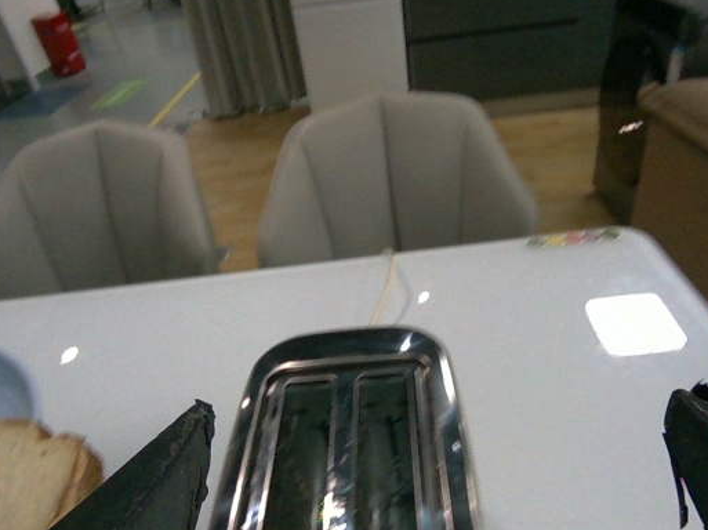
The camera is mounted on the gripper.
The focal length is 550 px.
**Question:** How far away does the toaster at (348, 474) sit from the point where this was shot?
1. 0.476 m
2. 0.327 m
**Answer:** 2

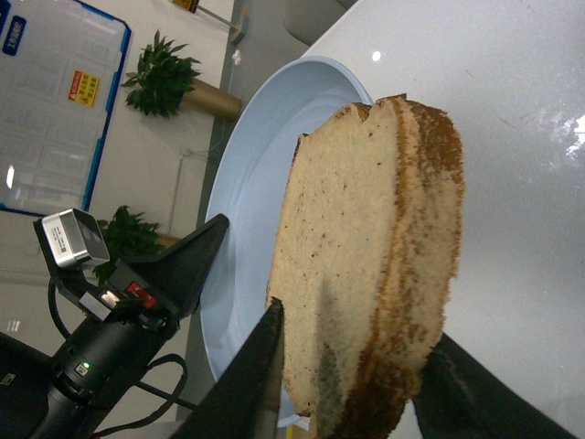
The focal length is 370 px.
**Question:** How far away does the bread at (366, 229) sit from the point where this was shot?
1. 0.053 m
2. 0.081 m
**Answer:** 2

